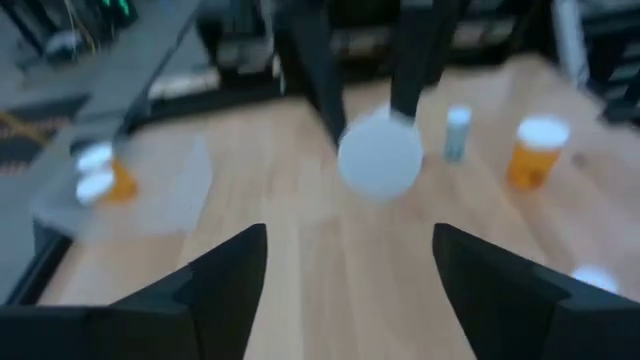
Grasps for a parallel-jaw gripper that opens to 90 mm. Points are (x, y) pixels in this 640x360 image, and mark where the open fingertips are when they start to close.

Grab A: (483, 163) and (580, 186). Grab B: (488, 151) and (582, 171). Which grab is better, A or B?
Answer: B

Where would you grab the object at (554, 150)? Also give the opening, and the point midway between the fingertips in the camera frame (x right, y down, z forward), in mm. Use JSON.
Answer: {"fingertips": [[501, 145], [569, 162]], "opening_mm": 64, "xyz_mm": [225, -31, 342]}

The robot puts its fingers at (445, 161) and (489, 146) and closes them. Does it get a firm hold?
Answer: No

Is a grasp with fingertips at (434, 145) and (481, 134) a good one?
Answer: Yes

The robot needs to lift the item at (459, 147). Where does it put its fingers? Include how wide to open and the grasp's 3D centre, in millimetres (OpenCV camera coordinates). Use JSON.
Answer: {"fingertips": [[436, 134], [476, 138]], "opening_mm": 45, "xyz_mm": [161, -56, 388]}

